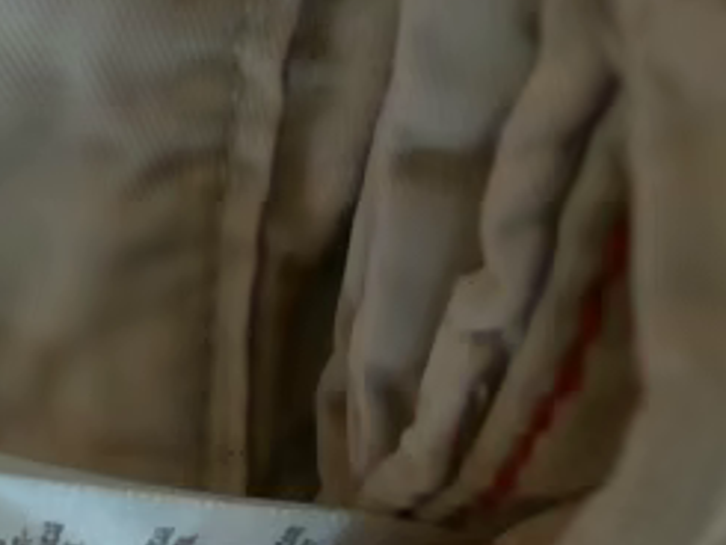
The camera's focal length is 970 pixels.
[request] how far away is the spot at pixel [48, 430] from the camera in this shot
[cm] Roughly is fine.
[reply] 8 centimeters
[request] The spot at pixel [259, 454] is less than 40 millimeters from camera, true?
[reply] no
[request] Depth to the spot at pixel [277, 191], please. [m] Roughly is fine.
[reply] 0.08 meters
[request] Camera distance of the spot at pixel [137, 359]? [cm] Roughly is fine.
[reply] 8 centimeters
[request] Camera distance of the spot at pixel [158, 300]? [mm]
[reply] 77 millimeters
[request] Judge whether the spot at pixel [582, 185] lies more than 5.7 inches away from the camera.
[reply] no
